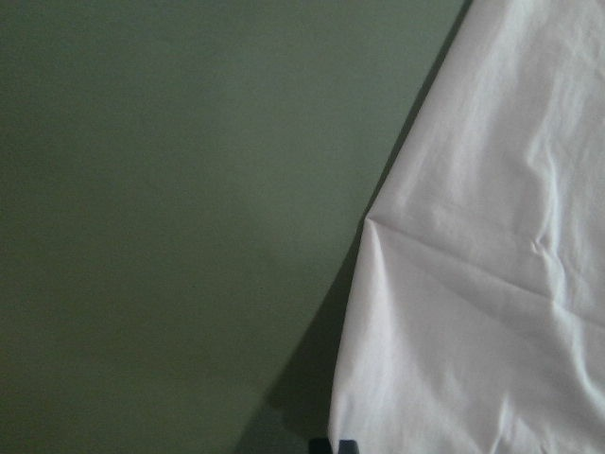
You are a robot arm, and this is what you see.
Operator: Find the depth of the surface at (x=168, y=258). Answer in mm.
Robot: 190 mm.
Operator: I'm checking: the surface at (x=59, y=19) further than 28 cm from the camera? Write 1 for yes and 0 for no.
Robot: 0
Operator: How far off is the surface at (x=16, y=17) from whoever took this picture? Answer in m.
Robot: 0.194 m.
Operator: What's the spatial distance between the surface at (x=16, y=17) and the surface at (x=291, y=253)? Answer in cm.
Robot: 16.1 cm.
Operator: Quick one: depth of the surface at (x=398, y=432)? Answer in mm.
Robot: 187 mm.
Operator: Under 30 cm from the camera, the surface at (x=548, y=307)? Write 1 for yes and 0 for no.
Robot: 1
